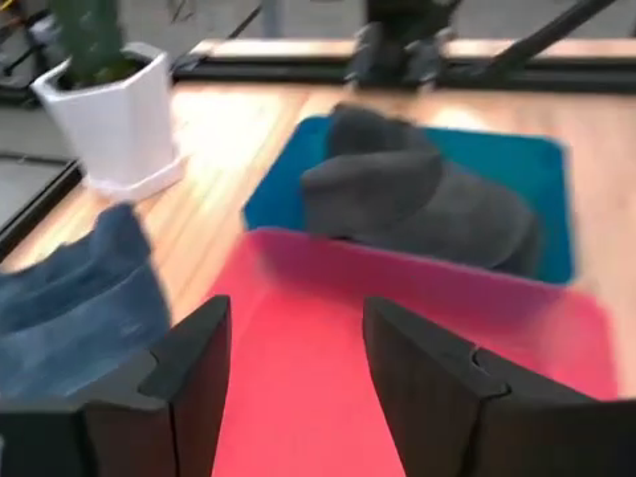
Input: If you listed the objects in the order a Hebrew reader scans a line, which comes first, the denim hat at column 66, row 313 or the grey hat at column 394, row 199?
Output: the grey hat
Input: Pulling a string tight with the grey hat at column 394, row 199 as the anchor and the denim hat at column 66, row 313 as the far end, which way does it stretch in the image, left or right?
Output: left
